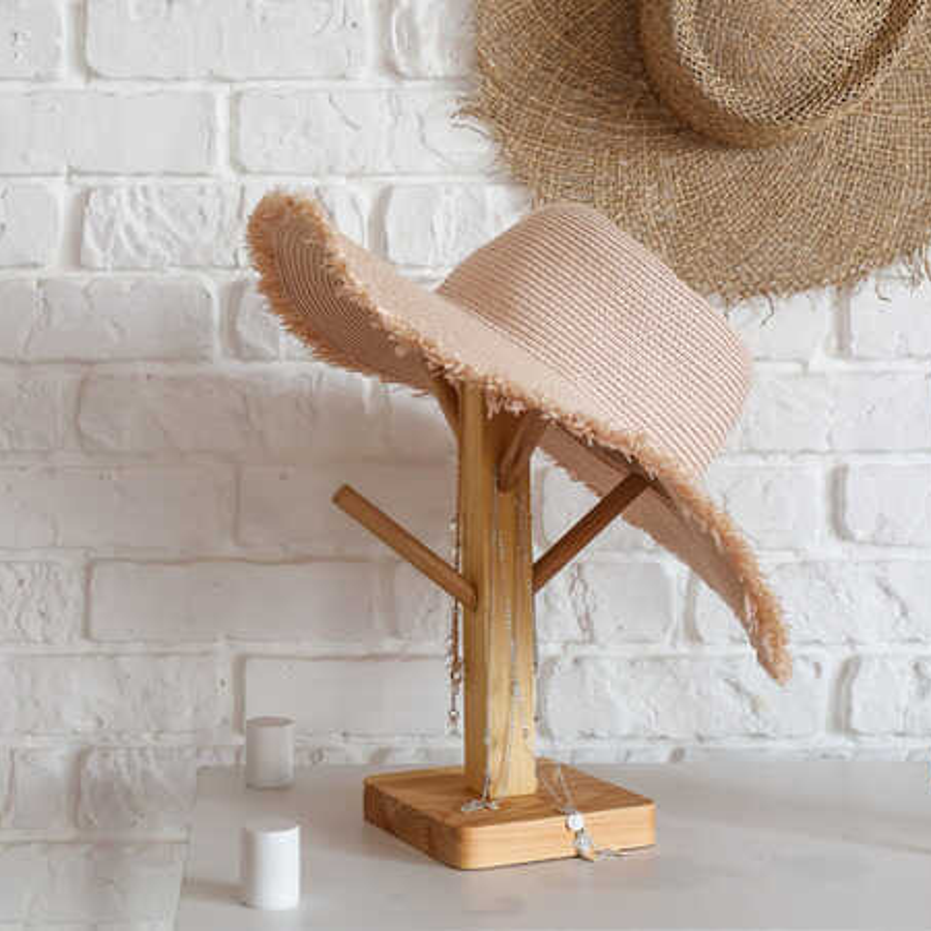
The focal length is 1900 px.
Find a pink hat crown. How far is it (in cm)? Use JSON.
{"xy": [613, 325], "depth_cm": 108.1}
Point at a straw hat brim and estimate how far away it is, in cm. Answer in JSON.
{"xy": [509, 377], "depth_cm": 99.7}
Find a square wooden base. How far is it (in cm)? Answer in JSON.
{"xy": [507, 824], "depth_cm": 108.0}
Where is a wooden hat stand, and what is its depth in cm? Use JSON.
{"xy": [499, 665], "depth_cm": 112.9}
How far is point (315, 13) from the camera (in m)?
1.335
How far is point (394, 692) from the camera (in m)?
1.341
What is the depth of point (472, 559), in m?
1.141
